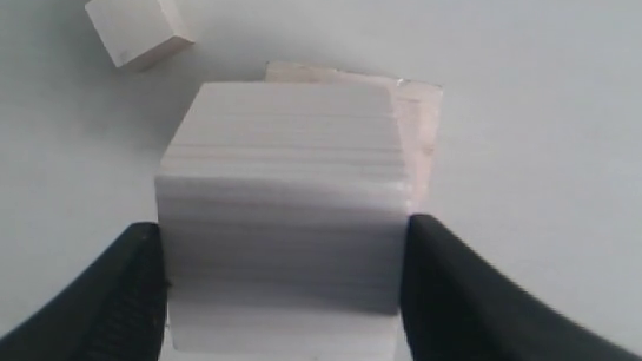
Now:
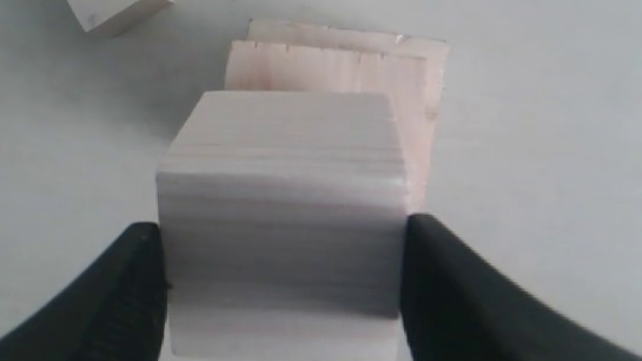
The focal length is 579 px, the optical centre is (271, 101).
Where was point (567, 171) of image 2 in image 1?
[553, 208]
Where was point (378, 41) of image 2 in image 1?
[380, 84]
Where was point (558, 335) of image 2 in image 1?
on the gripper
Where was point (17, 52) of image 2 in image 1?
[51, 85]
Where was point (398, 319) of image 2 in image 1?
on the gripper
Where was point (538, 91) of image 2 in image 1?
[527, 133]
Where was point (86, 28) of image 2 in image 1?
[117, 64]
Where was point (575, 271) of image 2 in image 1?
[562, 302]
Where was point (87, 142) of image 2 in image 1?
[112, 168]
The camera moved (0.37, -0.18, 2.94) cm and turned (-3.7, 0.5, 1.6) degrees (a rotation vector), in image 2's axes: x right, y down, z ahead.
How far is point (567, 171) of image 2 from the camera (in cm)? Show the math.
In image 1: (553, 208)
Lens distortion: small
With the camera's turn undone = (553, 208) rotated by (3.7, -0.5, -1.6) degrees = (547, 162)
Disparity in x = 547 - 567 = -20 px
Pixels from centre = 547 - 271 = 276 px
Depth = (focal length · move right - pixels from centre · move ahead) / disparity = (579 · 0.37 - 276 · 2.94) / (-20) = (214.23 - 811.44) / (-20) = -597.21 / (-20) = 29.9 cm
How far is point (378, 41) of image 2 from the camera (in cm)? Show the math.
In image 1: (380, 84)
Lens distortion: small
With the camera's turn undone = (380, 84) rotated by (3.7, -0.5, -1.6) degrees = (374, 44)
Disparity in x = 374 - 378 = -4 px, too small to triangulate
Depth by eye ≈ 23.1 cm
